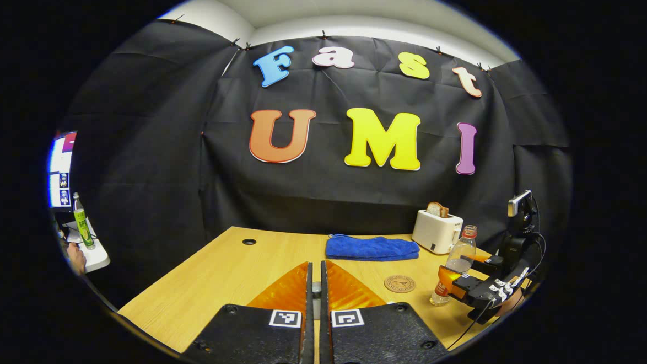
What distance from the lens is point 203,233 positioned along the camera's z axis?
0.687 m

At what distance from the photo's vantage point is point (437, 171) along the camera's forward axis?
2.186ft

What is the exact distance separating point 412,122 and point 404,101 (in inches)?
4.95

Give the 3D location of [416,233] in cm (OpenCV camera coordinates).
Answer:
(40.0, 24.6, 64.3)

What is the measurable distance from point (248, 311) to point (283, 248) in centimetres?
55.4

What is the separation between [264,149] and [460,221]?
0.859 metres

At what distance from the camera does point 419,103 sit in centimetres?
67.8

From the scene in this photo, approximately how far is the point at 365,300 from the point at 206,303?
14.05 inches

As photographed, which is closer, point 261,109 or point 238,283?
point 238,283

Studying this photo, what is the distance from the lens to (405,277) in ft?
1.254

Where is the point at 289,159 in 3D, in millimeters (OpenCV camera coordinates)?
(-144, -110, 719)

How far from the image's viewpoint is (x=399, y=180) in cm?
69.2

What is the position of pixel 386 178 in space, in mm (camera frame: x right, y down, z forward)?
(262, -18, 697)

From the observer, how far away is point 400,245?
54.7 cm

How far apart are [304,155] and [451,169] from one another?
26.74 inches

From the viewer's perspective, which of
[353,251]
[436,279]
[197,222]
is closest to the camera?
[436,279]

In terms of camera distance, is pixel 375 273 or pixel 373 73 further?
pixel 373 73

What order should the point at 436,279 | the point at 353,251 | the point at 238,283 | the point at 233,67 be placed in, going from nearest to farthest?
the point at 238,283 < the point at 436,279 < the point at 353,251 < the point at 233,67

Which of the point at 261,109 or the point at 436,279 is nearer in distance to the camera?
the point at 436,279

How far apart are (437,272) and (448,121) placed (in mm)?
758

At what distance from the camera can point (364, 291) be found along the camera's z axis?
3.02 inches

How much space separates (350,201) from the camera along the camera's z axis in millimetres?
701

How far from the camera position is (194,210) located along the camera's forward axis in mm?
655
